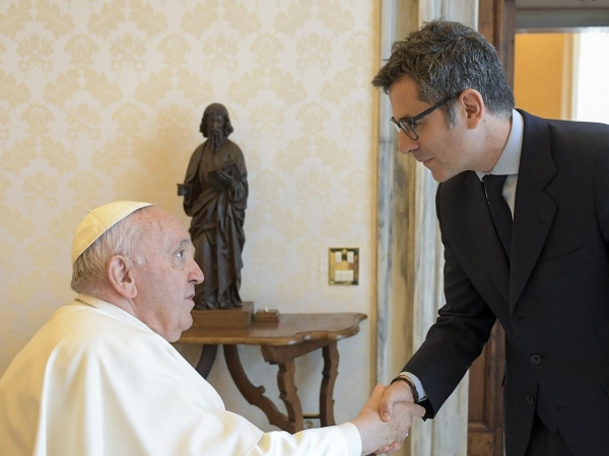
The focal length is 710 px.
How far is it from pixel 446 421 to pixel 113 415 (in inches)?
93.4

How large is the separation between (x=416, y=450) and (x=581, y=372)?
2.02m

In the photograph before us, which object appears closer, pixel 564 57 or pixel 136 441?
pixel 136 441

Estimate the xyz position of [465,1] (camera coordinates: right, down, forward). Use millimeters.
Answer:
(783, -1105, 3443)

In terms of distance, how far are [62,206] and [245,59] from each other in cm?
118

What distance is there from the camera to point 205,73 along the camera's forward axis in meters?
3.56

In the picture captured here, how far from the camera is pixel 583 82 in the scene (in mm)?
7014

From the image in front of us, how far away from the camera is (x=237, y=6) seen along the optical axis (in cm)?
353

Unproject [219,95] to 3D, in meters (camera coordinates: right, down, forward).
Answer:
(-0.42, -0.66, 3.57)

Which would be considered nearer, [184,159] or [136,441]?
[136,441]

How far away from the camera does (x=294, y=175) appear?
3592 millimetres

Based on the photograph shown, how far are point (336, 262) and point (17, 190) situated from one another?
5.41ft

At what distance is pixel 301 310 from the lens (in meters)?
3.66

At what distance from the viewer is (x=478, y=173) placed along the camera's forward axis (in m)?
1.94

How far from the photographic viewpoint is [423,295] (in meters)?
3.51

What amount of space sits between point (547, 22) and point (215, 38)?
2049 mm

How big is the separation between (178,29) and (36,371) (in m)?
2.33

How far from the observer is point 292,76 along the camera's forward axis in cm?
355

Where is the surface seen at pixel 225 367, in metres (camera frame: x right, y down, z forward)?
(-0.41, 0.72, 3.72)

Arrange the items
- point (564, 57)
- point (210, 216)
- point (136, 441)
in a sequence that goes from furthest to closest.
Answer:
1. point (564, 57)
2. point (210, 216)
3. point (136, 441)

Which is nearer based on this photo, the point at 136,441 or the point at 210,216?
the point at 136,441

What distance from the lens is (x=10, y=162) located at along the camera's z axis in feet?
12.0

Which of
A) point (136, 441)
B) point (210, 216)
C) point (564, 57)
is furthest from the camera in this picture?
point (564, 57)
